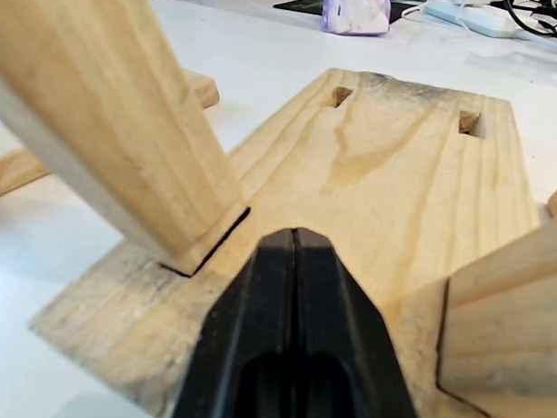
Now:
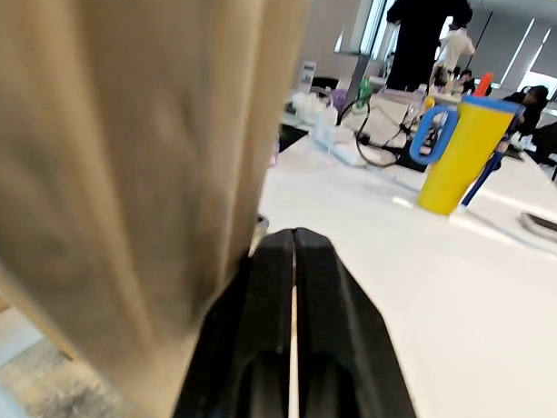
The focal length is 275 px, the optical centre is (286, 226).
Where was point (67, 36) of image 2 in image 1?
out of view
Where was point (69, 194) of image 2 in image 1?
out of view
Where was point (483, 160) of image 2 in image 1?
out of view
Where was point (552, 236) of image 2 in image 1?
out of view
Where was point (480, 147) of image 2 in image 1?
out of view
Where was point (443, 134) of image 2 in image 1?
out of view
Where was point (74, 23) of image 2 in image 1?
out of view
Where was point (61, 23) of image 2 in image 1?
out of view
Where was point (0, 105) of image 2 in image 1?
out of view
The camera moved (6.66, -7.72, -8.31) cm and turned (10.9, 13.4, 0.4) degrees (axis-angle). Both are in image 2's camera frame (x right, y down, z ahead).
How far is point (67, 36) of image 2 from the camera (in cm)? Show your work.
Match in image 1: out of view, so can't triangulate
Depth by eye ≈ 4.5 cm
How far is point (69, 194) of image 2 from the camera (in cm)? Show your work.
Match in image 1: out of view, so can't triangulate
Depth by eye ≈ 5.9 cm
